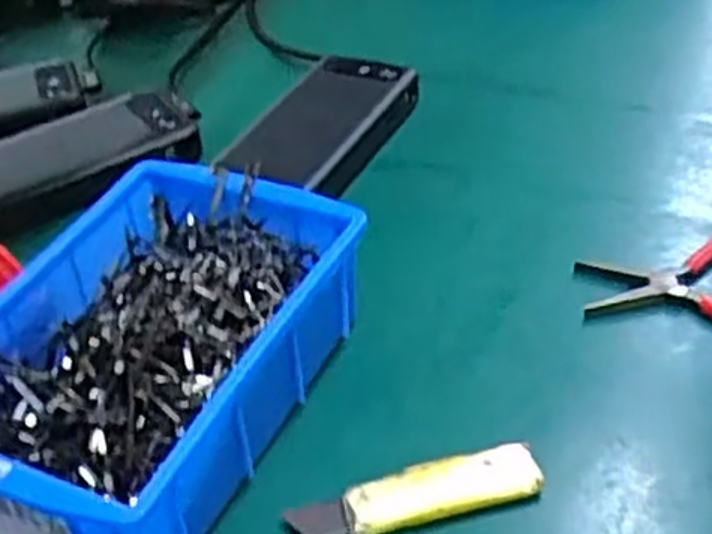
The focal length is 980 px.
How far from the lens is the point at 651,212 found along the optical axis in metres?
0.570

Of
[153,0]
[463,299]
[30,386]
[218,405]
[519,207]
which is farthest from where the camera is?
[153,0]

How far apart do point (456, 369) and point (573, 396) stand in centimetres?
5.6

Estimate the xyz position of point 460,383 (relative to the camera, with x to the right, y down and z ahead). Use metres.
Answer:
(0.050, 0.055, 0.468)

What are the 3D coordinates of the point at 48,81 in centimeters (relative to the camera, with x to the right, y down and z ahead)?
(-21.9, -13.2, 68.9)

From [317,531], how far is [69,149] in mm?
336

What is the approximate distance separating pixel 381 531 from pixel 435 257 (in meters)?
0.182

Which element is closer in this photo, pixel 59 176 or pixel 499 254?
pixel 499 254

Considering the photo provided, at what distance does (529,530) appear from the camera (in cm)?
40.6

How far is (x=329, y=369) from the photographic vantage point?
477 millimetres

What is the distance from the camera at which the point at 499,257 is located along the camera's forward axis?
0.545 meters

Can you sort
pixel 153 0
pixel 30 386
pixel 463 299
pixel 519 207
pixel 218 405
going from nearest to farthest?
pixel 218 405, pixel 30 386, pixel 463 299, pixel 519 207, pixel 153 0

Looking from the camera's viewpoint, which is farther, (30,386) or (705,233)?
(705,233)

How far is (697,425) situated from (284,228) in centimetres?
21.2

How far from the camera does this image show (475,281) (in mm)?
530

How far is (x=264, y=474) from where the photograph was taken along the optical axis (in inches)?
16.96

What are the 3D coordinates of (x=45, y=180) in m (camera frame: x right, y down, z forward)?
(-0.195, -0.054, 0.606)

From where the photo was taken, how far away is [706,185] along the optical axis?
58.3 centimetres

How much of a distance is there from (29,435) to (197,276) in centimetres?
10.1

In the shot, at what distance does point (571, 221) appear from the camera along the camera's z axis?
56.2 cm

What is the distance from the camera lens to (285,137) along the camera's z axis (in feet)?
2.121

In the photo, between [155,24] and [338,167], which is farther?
[155,24]

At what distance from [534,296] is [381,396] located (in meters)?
0.111
